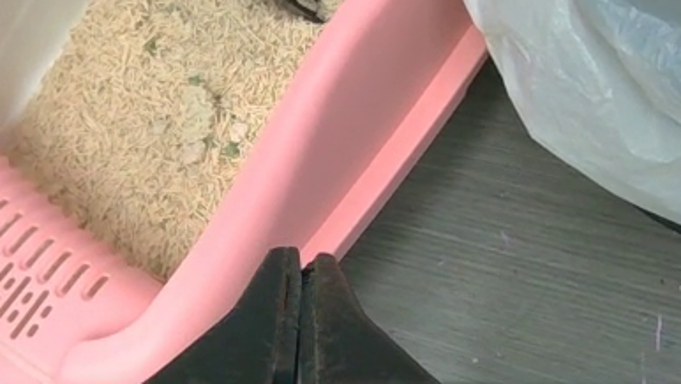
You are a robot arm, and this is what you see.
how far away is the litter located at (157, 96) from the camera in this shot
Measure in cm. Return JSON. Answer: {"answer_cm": 44.4}
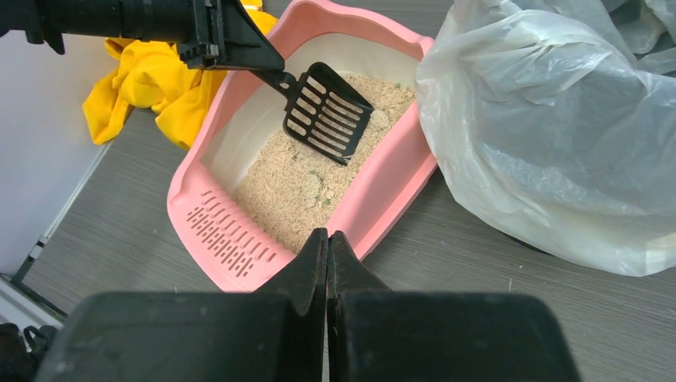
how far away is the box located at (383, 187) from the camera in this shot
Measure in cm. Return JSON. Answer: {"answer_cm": 33.2}
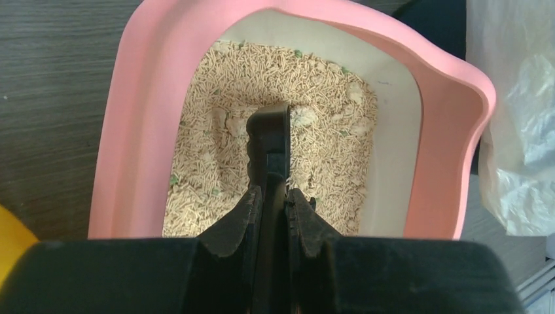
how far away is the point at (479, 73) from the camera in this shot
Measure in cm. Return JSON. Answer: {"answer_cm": 19.0}
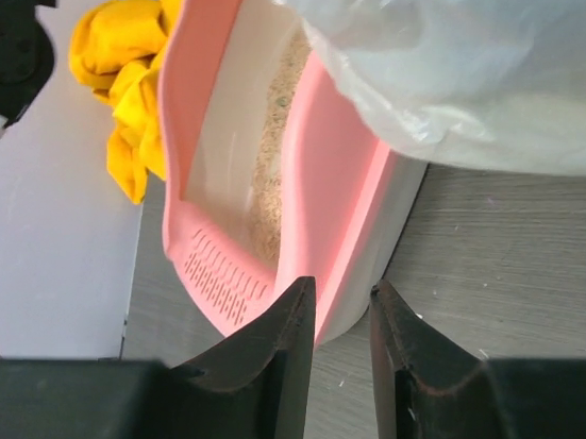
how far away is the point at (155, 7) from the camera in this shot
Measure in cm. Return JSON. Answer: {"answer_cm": 78.1}
